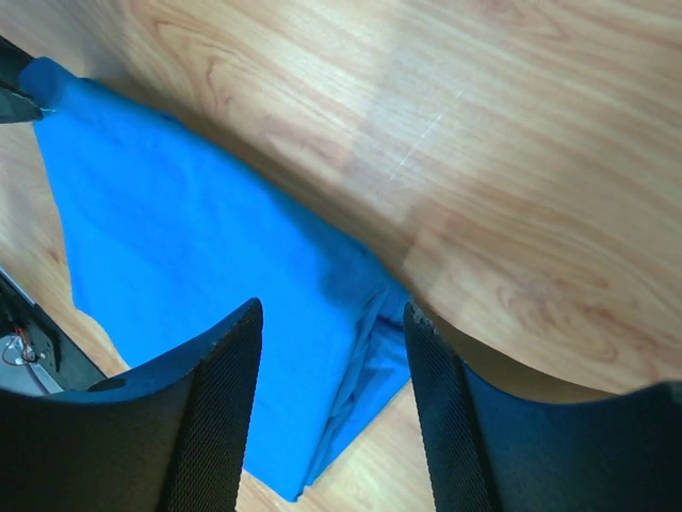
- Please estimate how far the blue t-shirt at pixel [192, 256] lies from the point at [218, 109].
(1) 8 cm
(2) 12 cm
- (1)
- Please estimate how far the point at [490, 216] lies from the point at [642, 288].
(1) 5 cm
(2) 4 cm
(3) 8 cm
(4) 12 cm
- (1)
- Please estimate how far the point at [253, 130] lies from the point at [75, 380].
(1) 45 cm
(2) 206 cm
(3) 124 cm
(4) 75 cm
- (1)
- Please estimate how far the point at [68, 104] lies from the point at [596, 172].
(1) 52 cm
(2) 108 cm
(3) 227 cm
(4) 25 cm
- (4)
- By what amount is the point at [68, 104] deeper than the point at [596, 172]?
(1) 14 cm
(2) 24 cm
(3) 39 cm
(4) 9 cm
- (4)
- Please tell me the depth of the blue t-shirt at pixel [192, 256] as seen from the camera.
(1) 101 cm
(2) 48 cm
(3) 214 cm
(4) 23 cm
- (4)
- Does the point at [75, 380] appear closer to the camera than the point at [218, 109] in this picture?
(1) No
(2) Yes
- (1)
